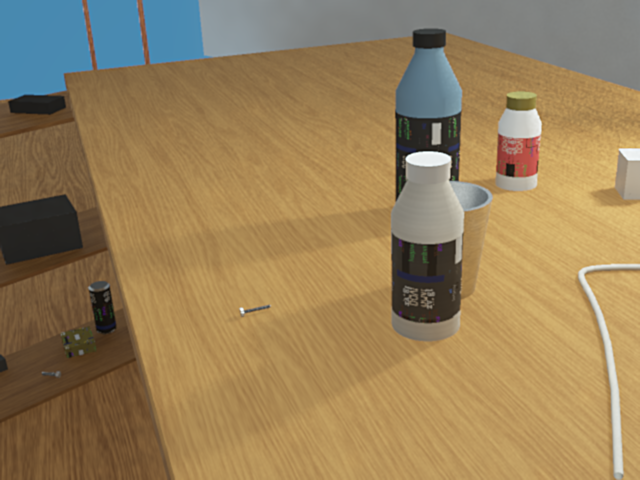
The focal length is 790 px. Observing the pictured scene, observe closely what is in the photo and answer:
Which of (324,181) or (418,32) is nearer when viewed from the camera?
(418,32)

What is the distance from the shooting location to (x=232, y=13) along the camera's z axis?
5.248 m

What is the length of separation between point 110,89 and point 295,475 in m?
1.054

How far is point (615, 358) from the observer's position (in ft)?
1.765

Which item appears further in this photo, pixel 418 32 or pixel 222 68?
pixel 222 68

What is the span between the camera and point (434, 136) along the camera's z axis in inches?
28.41

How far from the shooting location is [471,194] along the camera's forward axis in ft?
2.072

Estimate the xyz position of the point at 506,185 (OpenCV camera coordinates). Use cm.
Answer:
(19.8, -5.8, 83.8)

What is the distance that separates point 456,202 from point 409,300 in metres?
0.077

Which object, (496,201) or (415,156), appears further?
(496,201)

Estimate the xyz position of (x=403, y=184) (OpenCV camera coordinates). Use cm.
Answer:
(8.0, -5.3, 75.4)

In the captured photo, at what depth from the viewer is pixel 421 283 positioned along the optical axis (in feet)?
1.803

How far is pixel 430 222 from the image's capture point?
0.531 m

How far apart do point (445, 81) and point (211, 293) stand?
11.13 inches

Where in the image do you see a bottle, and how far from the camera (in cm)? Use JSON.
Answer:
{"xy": [426, 251], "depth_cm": 53.9}

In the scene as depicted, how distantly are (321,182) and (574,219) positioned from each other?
0.910ft

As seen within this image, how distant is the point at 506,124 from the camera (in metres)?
0.816

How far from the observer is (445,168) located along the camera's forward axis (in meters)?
0.529
